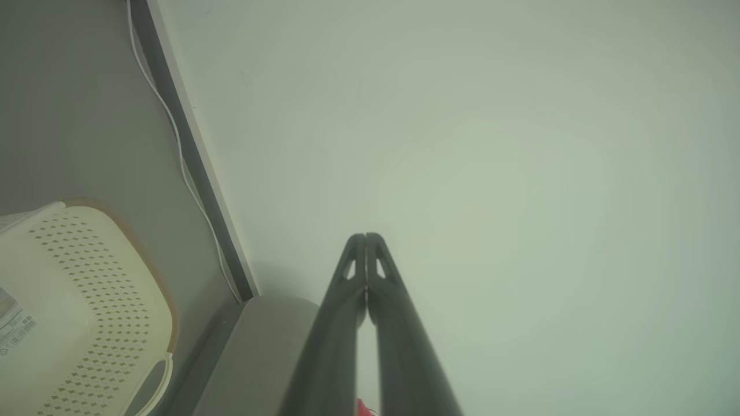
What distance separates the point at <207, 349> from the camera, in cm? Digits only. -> 69.7
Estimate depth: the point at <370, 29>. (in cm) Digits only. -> 57.3
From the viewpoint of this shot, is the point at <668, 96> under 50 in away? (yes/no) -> Yes
